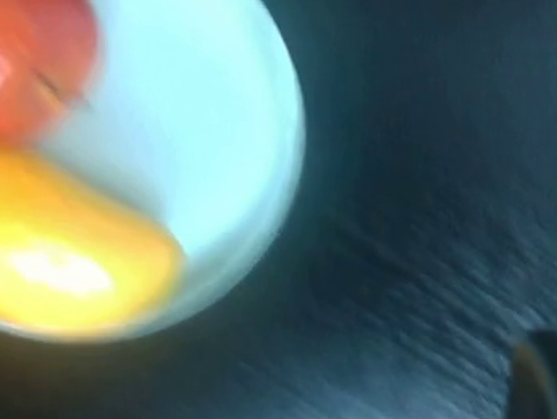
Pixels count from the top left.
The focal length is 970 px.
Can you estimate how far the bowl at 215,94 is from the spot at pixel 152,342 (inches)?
A string stretched from the spot at pixel 152,342 to the bowl at 215,94 would measure 4.0 in.

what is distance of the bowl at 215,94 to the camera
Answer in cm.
From the viewpoint of this photo, the bowl at 215,94 is 39.3 cm away.

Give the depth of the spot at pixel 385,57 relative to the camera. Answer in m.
The spot at pixel 385,57 has a depth from the camera of 0.412 m.

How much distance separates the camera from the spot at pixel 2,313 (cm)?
The camera is separated from the spot at pixel 2,313 by 34.3 cm.

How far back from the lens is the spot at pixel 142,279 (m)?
The spot at pixel 142,279 sits 0.354 m from the camera.

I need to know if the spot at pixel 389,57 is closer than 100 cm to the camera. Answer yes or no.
yes

